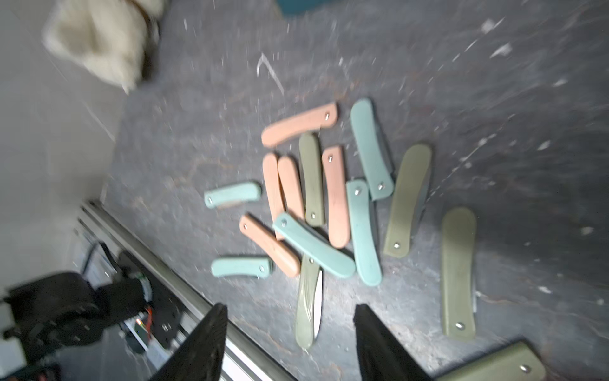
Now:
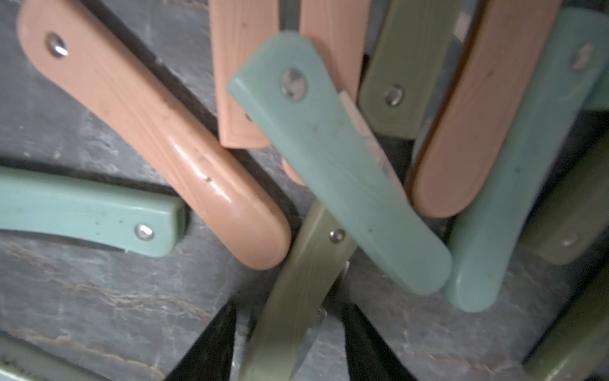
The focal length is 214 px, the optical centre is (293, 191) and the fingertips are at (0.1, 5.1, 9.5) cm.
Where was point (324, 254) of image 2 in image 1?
[310, 268]
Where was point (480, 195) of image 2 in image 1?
[351, 236]
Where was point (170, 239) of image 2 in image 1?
[268, 270]
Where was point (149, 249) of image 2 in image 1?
[263, 274]
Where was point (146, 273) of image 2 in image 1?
[263, 288]
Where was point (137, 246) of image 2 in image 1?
[260, 274]
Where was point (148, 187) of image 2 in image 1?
[262, 256]
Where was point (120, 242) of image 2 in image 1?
[255, 273]
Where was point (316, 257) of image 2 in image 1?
[307, 269]
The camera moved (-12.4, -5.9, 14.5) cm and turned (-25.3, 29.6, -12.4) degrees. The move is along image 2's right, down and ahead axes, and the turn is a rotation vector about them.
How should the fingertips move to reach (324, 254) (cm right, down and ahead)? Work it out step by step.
In image 1: (310, 268)
Lens distortion: small
Without the rotation = (310, 268) rotated by (25.3, -29.6, 12.4) degrees = (186, 161)
Shift in x = 186 − 324 = -138 px
Pixels from centre = 186 − 293 = -107 px
Depth = (focal length × move right − pixels from centre × move ahead) ÷ shift = (214 × (-12.4) − (-107) × 14.5) ÷ (-138) = (-2653.6 − (-1551.5)) ÷ (-138) = -1102.1 ÷ (-138) = 8.0 cm
Right of the camera ≈ 1.2 cm
Down from the camera ≈ 2.2 cm
From the fingertips = (right, down, depth) − fingertips = (1.2, 2.2, 8.0) − (0.1, 5.1, 9.5) = (1.1, -2.9, -1.5) cm
Would the fingertips close on that exact spot? no
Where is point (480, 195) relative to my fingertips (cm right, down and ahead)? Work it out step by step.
In image 1: (351, 236)
Lens distortion: small
Without the rotation = (351, 236) rotated by (25.3, -29.6, 12.4) degrees = (236, 137)
Shift in x = 236 − 480 = -244 px
Pixels from centre = 236 − 293 = -57 px
Depth = (focal length × move right − pixels from centre × move ahead) ÷ shift = (214 × (-12.4) − (-57) × 14.5) ÷ (-244) = (-2653.6 − (-826.5)) ÷ (-244) = -1827.1 ÷ (-244) = 7.5 cm
Right of the camera = (x − centre x) × depth ÷ focal length = (480 − 293) × 7.5 ÷ 214 = 6.6 cm
Down from the camera = (y − centre y) × depth ÷ focal length = (195 − 191) × 7.5 ÷ 214 = 0.1 cm
From the fingertips = (right, down, depth) − fingertips = (6.6, 0.1, 7.5) − (0.1, 5.1, 9.5) = (6.5, -5.0, -2.0) cm
Would the fingertips close on that exact spot? no
